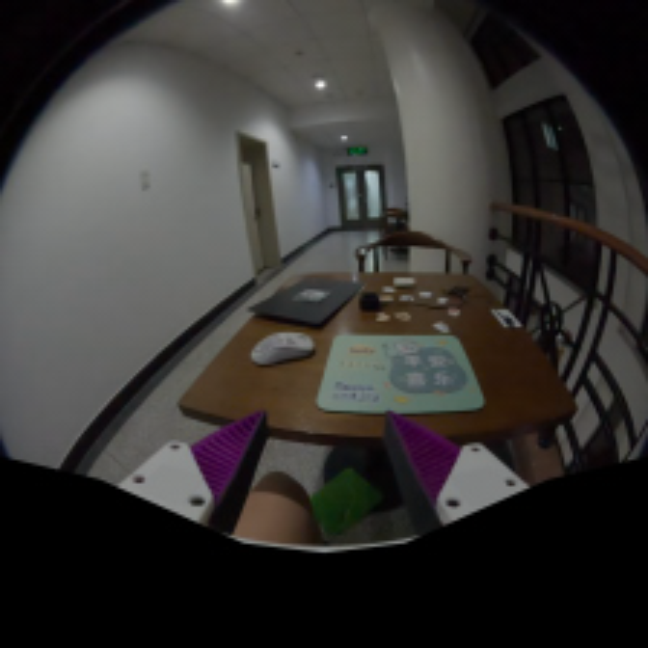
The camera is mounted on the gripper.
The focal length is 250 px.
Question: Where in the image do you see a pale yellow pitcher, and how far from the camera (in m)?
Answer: can't see any pale yellow pitcher

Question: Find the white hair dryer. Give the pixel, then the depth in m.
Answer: not in the image

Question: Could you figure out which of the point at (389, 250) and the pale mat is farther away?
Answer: point at (389, 250)

